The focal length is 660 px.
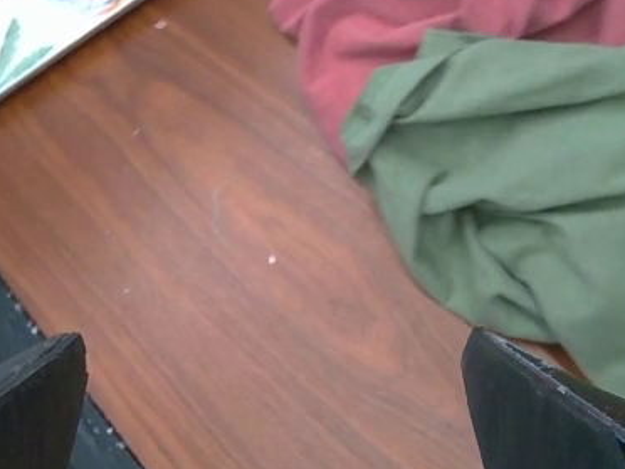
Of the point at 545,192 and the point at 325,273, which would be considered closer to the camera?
the point at 545,192

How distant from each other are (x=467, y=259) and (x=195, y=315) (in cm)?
18.6

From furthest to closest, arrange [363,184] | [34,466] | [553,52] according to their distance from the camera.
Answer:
[363,184] → [553,52] → [34,466]

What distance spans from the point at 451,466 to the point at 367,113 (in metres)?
0.21

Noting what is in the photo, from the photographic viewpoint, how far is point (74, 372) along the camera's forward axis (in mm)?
139

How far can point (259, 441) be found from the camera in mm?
419

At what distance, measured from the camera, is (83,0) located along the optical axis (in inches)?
21.07

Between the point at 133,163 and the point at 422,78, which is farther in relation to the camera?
the point at 133,163

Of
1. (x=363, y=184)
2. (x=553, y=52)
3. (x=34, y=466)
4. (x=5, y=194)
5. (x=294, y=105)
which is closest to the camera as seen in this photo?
(x=34, y=466)

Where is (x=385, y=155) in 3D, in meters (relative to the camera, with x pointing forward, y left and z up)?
(0.380, -0.041, 0.044)

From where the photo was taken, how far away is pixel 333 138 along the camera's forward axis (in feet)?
1.42

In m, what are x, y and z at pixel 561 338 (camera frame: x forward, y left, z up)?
(0.351, -0.131, -0.055)

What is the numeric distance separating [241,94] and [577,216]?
253 mm

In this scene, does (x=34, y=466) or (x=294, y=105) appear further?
(x=294, y=105)

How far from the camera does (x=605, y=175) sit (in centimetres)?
32.8

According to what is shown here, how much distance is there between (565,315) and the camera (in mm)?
344

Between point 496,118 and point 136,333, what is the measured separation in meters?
0.28

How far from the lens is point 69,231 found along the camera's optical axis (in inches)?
19.42

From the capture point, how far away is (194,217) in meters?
0.47

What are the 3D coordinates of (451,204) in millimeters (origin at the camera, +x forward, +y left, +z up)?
(365, -75, 16)

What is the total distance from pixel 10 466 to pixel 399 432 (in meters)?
0.32

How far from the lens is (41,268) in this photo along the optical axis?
1.613 ft

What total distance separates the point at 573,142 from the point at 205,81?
270 millimetres
